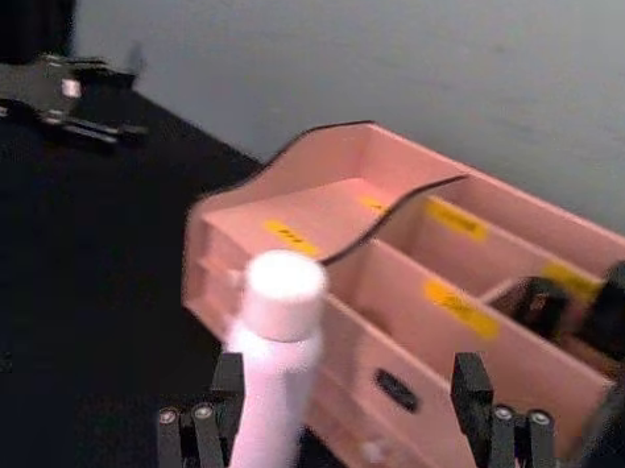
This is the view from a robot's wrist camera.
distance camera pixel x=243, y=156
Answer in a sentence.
The distance from the camera to pixel x=243, y=156 is 70.7 centimeters.
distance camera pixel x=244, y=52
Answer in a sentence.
The distance from the camera to pixel x=244, y=52 is 67.0 centimeters.
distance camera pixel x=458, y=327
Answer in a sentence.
The distance from the camera to pixel x=458, y=327 is 31.2 centimeters.
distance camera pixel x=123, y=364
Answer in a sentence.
The distance from the camera to pixel x=123, y=364 is 35.8 centimeters.
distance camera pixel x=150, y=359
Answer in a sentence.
The distance from the camera to pixel x=150, y=359 is 36.6 centimeters.
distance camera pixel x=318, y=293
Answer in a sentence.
The distance from the camera to pixel x=318, y=293 is 22.3 centimeters.
